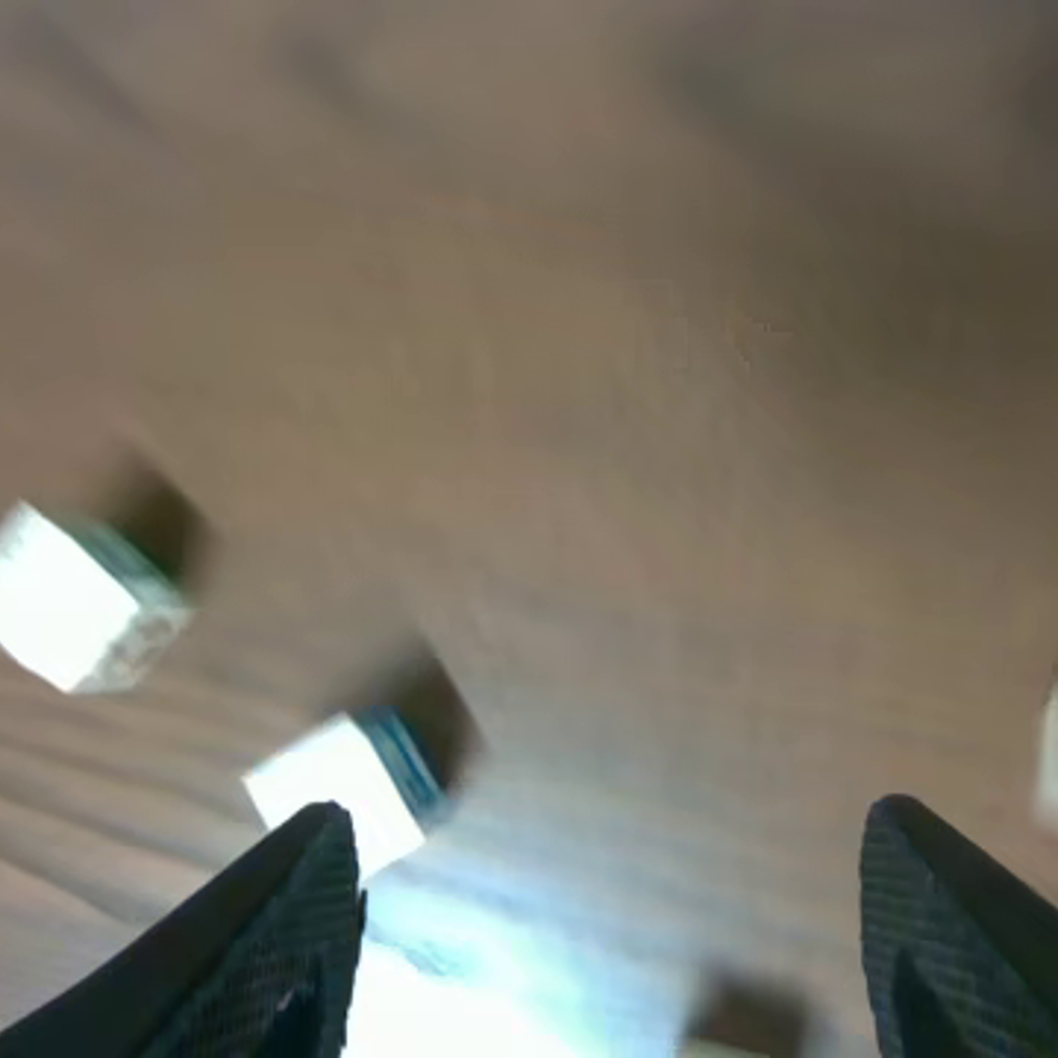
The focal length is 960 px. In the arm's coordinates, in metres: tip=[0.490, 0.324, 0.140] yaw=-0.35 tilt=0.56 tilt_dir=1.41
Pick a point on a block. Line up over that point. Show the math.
Block: at (60, 589)
Where the gripper would land: (668, 733)
Error right in the image ≈ -0.145 m
Error up in the image ≈ 0.035 m
Image right, in the arm's axes = (cos(yaw), sin(yaw)) = (cos(-0.35), sin(-0.35)) = (0.939, -0.343)
Image up, in the arm's axes = (-sin(yaw), cos(yaw)) = (0.343, 0.939)
Move = error right × image right + error up × image up = -0.145 × (0.939, -0.343) + 0.035 × (0.343, 0.939) = (-0.124, 0.083) m
New position = tip + move = (0.490, 0.324) + (-0.124, 0.083) = (0.366, 0.407) m
Length of the move = √((-0.124)² + 0.083²) = 0.149 m
Already lined up (within 0.02 m)? 0.149 ≥ 0.02, so no
